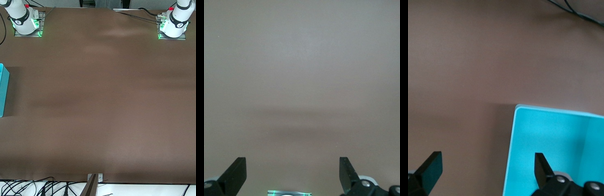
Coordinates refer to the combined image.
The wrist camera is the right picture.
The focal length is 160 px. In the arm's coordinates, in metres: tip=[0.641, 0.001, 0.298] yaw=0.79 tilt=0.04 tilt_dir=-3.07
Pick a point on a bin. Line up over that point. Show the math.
Bin: pixel (560, 143)
Where the gripper would land: (498, 109)
Error right in the image ≈ 0.183 m
Error up in the image ≈ -0.102 m
Image right, in the arm's axes = (cos(yaw), sin(yaw)) = (cos(0.79), sin(0.79)) = (0.704, 0.710)
Image up, in the arm's axes = (-sin(yaw), cos(yaw)) = (-0.710, 0.704)
Move = error right · image right + error up · image up = 0.183 · (0.704, 0.710) + (-0.102) · (-0.710, 0.704) = (0.201, 0.058) m
Target = tip + move = (0.641, 0.001) + (0.201, 0.058) = (0.842, 0.059) m
Distance to move = √(0.201² + 0.058²) = 0.209 m
Lined up before moving (within 0.02 m)? 0.209 ≥ 0.02, so no
